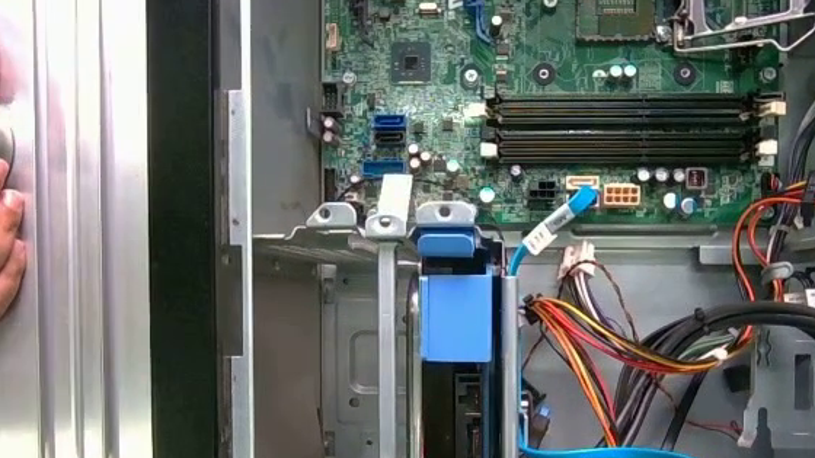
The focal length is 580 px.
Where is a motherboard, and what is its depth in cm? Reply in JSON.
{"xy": [514, 80], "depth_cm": 30.7}
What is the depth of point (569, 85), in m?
0.306
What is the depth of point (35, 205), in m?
0.338
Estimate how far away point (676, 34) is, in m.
0.299
